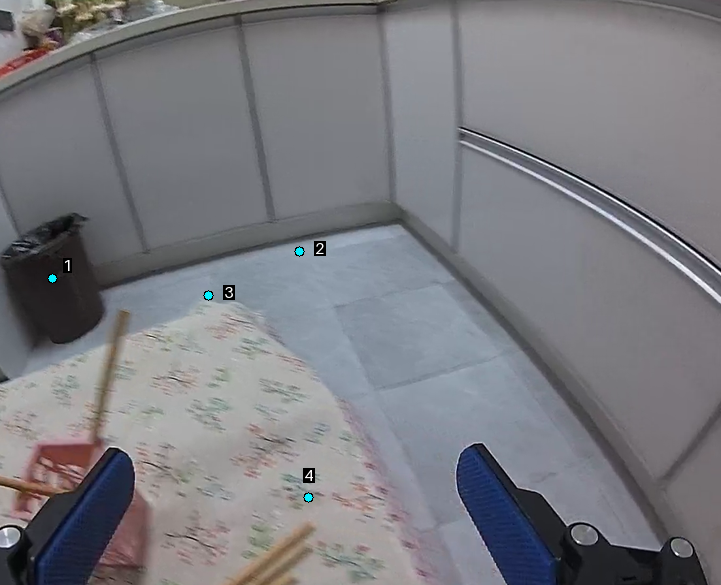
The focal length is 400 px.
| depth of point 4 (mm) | 311 |
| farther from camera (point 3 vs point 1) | point 3 |
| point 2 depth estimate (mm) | 1250 |
